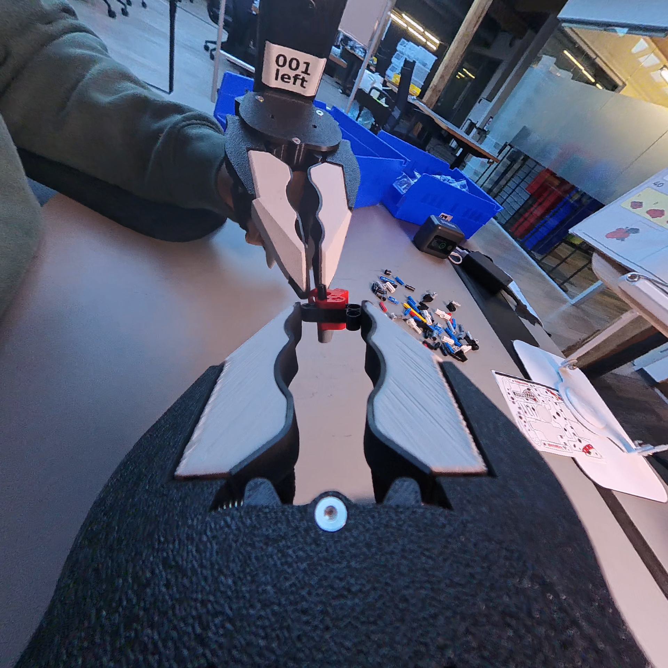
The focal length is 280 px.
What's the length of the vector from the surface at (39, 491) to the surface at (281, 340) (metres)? 0.150m
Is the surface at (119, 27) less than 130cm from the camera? No
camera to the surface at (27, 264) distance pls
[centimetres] 20.5cm
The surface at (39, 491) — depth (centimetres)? 13.8cm
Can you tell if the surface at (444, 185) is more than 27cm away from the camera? Yes
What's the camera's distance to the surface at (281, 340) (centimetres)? 10.5cm
